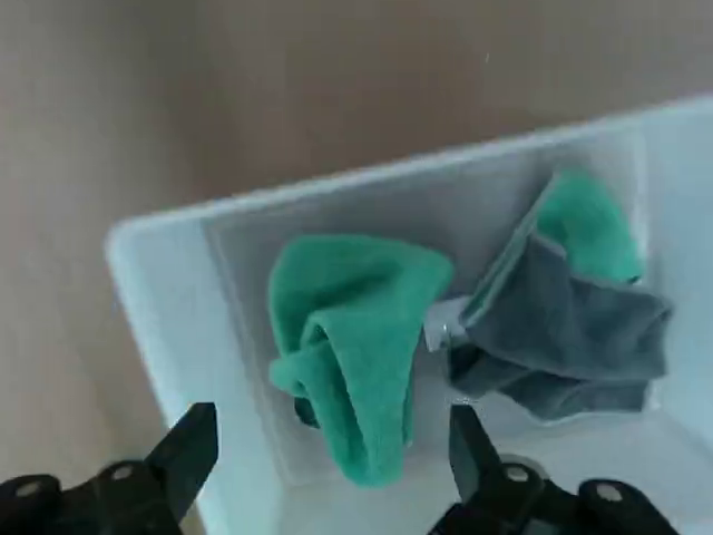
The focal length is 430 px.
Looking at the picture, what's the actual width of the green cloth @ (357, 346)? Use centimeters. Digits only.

8.7

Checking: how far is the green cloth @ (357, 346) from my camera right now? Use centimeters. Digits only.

24.8

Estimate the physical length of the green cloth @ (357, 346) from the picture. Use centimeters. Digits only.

12.3

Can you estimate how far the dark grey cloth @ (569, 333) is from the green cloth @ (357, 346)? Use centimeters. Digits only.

13.0

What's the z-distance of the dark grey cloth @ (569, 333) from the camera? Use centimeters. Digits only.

26.1

